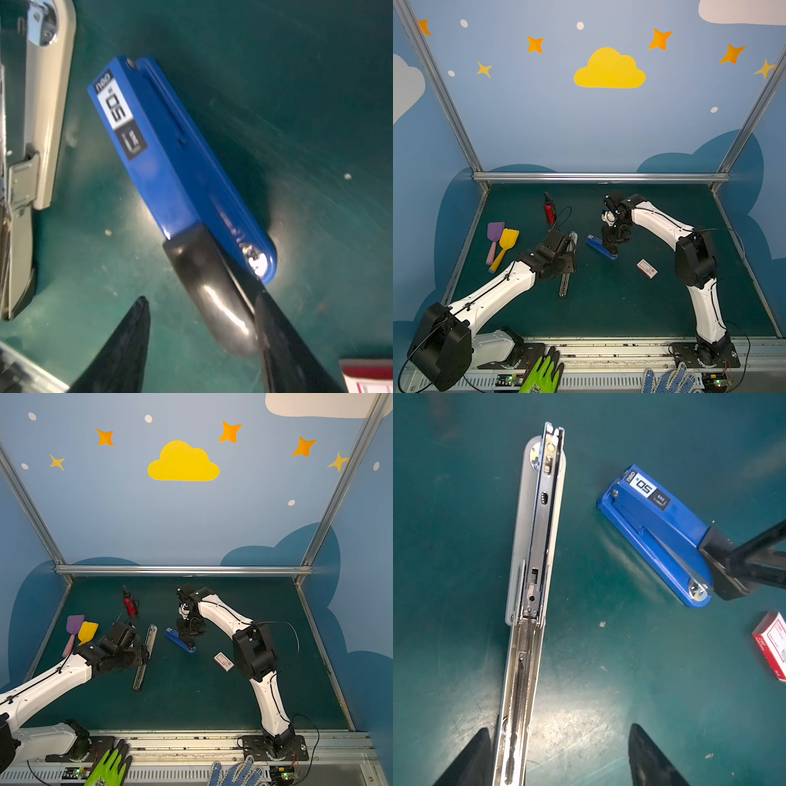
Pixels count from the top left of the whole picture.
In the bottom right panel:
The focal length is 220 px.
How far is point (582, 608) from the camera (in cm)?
20.3
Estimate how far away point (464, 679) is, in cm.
17.4
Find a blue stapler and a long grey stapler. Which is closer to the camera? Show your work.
Blue stapler: at (656, 527), depth: about 18.7 cm
Long grey stapler: at (537, 529), depth: about 16.6 cm
Compare the depths: 16.6 < 18.7
Answer: long grey stapler
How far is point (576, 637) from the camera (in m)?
0.20
